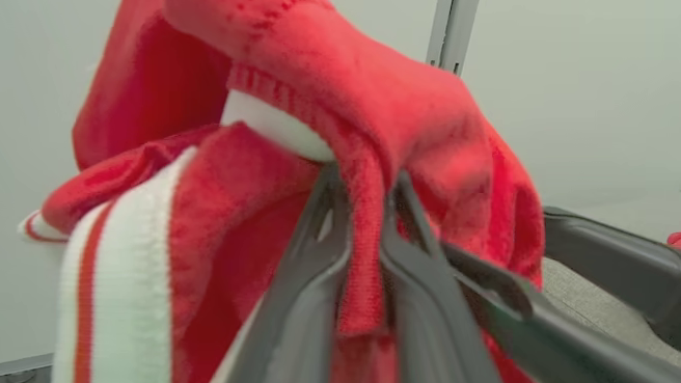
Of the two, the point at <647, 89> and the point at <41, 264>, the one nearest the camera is the point at <41, 264>.
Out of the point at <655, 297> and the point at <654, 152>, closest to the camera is the point at <655, 297>.
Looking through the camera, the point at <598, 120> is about 1.069 metres away.
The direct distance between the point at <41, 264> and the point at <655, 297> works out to 0.659 metres.
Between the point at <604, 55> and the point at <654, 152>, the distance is 0.394 metres.
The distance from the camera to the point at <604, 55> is 0.988 metres.
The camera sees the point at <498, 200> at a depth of 0.134 metres.
